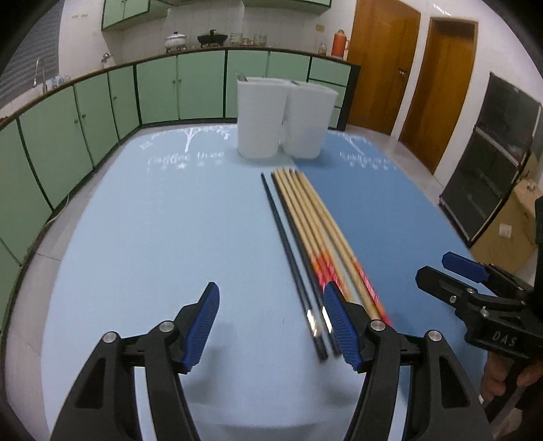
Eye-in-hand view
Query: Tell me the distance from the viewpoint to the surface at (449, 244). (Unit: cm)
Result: 23.5
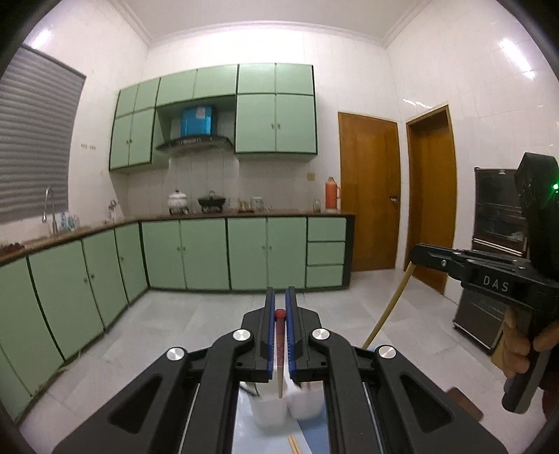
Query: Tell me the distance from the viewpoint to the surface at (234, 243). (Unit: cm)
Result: 195.3
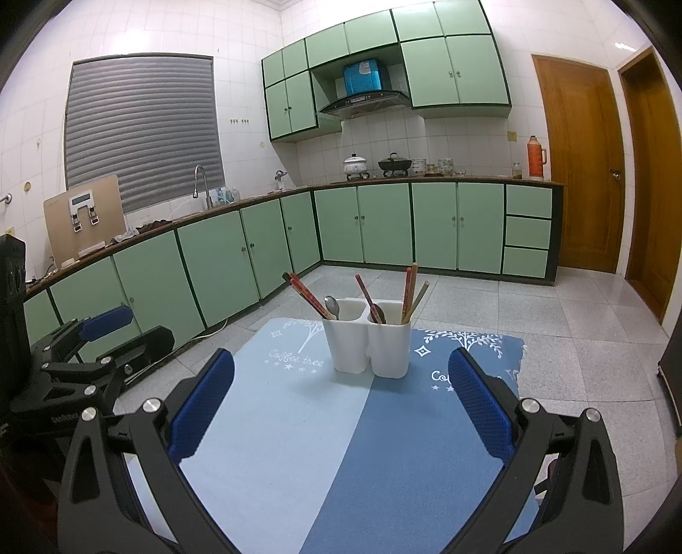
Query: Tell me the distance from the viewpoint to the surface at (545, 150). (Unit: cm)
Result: 142.0
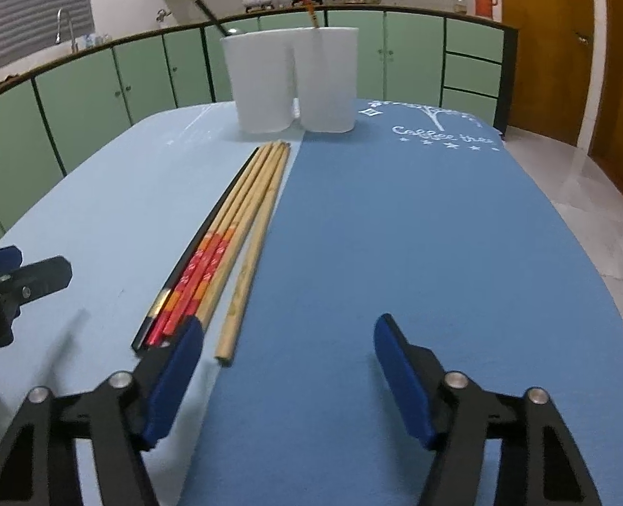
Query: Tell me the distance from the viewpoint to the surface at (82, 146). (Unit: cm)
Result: 114.9
